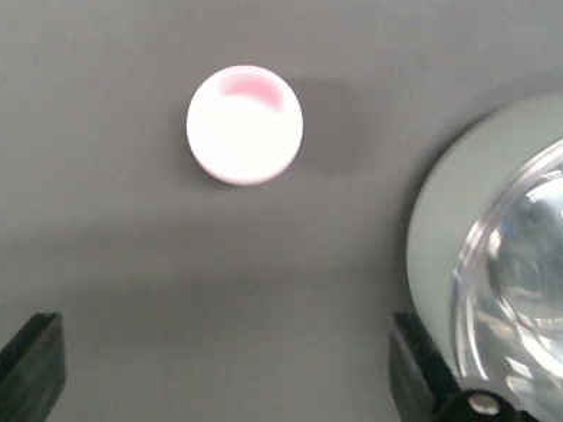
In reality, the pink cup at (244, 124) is 88 mm wide.
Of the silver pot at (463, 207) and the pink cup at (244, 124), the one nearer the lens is the silver pot.
